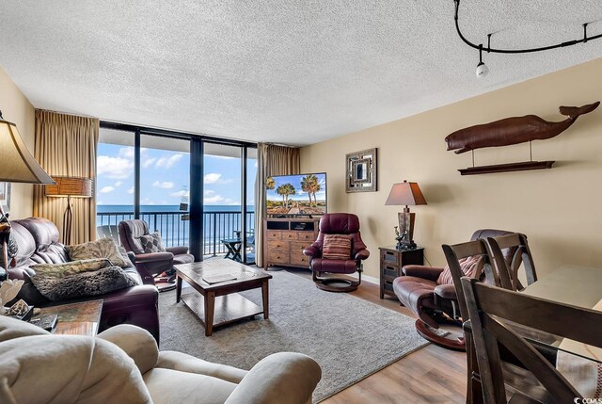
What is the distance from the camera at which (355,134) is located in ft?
15.3

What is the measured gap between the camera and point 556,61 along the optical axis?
2350 millimetres

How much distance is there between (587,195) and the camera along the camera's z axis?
2365 millimetres

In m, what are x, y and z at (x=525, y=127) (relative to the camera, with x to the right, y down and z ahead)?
(2.10, -0.69, 2.60)

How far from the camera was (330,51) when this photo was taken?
218 centimetres

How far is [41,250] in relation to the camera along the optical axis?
2.54 metres

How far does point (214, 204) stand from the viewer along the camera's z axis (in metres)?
5.62

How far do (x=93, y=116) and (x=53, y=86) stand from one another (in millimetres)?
1002

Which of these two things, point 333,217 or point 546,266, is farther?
point 333,217

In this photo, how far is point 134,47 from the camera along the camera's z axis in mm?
2131

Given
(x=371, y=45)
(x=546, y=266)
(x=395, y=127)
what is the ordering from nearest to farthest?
(x=371, y=45) → (x=546, y=266) → (x=395, y=127)

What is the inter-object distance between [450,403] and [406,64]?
2478 mm

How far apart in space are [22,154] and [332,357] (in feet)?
7.17

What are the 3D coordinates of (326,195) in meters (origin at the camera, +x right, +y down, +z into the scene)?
(0.45, -0.12, 4.88)

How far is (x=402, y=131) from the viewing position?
3.91 metres

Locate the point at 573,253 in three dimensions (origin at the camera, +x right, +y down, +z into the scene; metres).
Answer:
(2.38, 0.45, 2.43)

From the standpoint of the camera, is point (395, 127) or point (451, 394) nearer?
point (451, 394)

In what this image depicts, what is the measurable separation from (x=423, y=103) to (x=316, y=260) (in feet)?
7.88

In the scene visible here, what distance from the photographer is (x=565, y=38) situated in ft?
6.61

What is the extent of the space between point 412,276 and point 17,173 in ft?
9.83

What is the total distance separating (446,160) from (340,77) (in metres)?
1.73

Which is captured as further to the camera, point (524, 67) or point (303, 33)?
point (524, 67)

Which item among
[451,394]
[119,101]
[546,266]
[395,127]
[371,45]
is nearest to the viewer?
[451,394]
